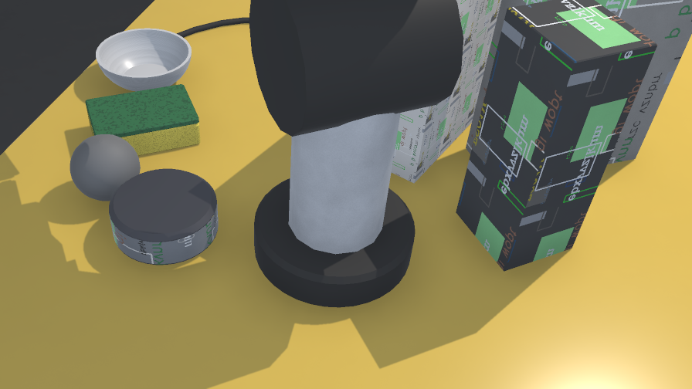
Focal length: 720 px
Of the two, the bowl at pixel (x=144, y=58) and the can at pixel (x=164, y=216), which one is farther back?
The bowl
Of the two, the surface at (x=357, y=224) and the sponge at pixel (x=147, y=118), which one is farther back?
The sponge at pixel (x=147, y=118)
Of the two, the surface at (x=299, y=146) and the surface at (x=93, y=144), which one is farther back?
The surface at (x=93, y=144)
Does the gap between the lens and the ball at pixel (x=103, y=165) exceed 100cm?
No
Depth reading at the surface at (x=590, y=150)?
~53.6cm
Based on this photo, what's the distance between the can at pixel (x=164, y=216) and the sponge at pixel (x=147, y=118)?
~13.6cm
